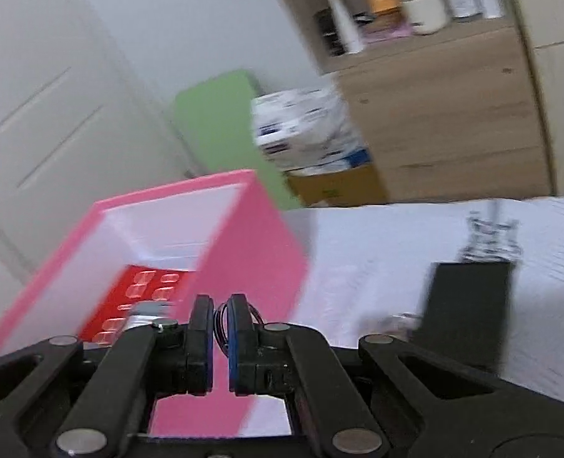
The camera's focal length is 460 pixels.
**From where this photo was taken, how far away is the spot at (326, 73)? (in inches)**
42.1 inches

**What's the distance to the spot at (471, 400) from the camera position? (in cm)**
6.8 centimeters

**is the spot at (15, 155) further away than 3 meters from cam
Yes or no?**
No

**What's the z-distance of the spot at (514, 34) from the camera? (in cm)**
80.0 centimeters

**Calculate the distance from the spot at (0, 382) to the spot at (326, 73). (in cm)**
108.5 centimeters

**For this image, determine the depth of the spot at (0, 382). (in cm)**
7.1 centimeters

